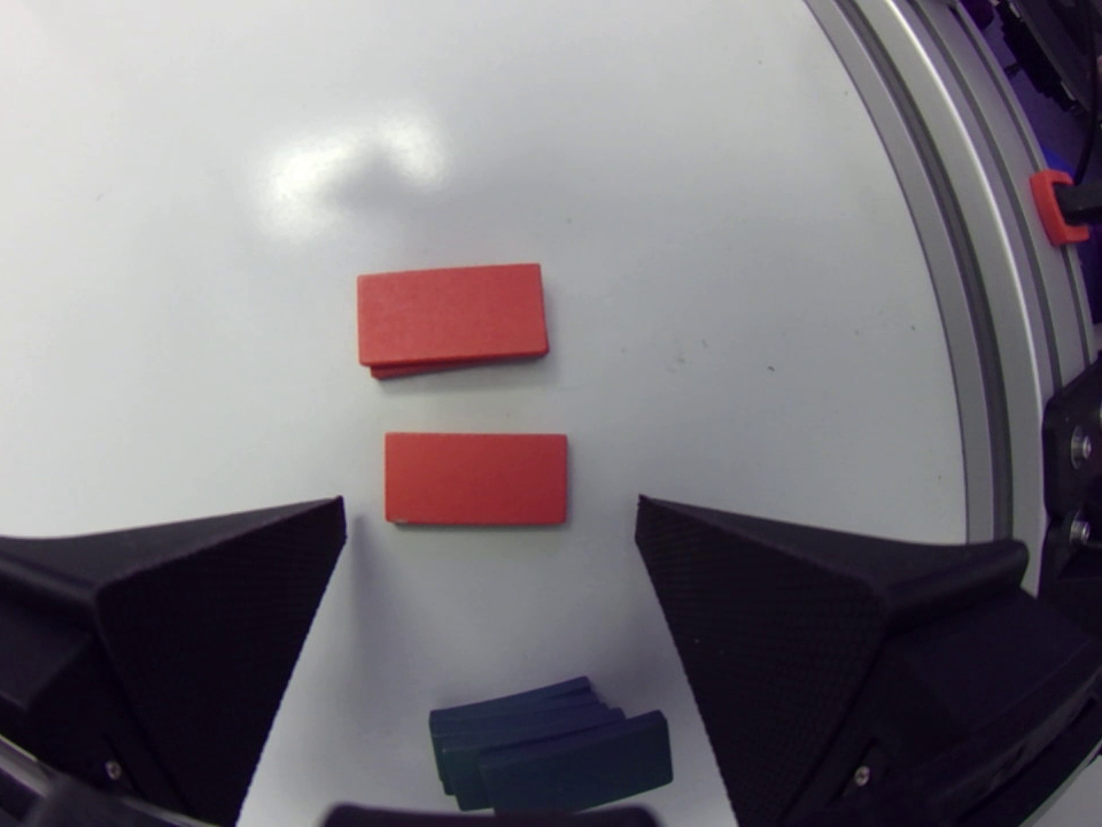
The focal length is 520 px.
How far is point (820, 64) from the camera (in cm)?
13.8
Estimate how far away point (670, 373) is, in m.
0.126
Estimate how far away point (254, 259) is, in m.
0.125
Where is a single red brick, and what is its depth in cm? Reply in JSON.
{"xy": [474, 479], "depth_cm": 11.7}
